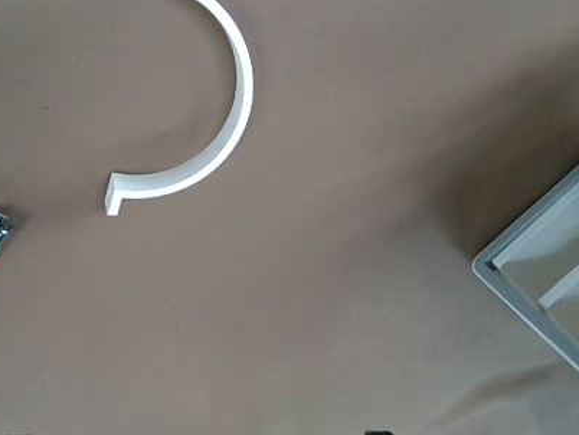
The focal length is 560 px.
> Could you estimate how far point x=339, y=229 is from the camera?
around 19.9 inches
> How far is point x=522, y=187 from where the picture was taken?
around 21.6 inches
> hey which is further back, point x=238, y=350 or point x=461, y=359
point x=461, y=359
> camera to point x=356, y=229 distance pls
around 20.1 inches
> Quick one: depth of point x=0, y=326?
around 17.5 inches
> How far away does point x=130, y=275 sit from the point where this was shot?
around 18.2 inches
